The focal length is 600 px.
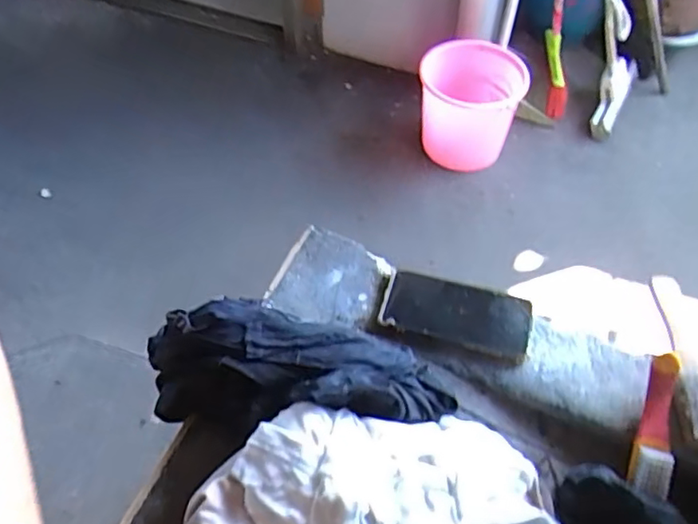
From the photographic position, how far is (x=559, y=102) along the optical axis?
2.058 m

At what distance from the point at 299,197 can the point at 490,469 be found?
1536 mm

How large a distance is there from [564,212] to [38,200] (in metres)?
1.598

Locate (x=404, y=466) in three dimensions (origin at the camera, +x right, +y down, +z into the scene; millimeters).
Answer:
(40, 145, 429)

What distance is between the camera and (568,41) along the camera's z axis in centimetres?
212.6

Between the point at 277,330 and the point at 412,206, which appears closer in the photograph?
the point at 277,330

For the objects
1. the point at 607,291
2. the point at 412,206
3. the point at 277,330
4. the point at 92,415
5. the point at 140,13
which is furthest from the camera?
the point at 140,13

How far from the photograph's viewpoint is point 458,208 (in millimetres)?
1841

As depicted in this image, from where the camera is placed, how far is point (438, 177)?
6.261 ft

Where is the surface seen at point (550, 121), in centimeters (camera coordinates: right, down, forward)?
(66.7, -46.2, 197.4)

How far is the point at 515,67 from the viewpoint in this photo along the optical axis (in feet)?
5.751

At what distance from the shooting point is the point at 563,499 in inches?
21.27

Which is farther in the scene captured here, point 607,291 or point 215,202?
point 215,202

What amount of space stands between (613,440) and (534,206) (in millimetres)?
1327

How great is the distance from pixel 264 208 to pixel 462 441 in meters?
1.547

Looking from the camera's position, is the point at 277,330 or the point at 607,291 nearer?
the point at 277,330

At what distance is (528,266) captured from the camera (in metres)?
1.677

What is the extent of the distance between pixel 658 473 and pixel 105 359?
119.4 cm

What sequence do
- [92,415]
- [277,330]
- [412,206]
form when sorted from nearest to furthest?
[277,330], [92,415], [412,206]

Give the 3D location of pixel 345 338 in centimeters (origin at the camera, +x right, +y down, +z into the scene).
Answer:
(-0.3, 6.6, 52.1)

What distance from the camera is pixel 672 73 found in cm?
217.0

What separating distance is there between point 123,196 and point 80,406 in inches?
32.96

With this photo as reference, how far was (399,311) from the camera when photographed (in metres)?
0.609
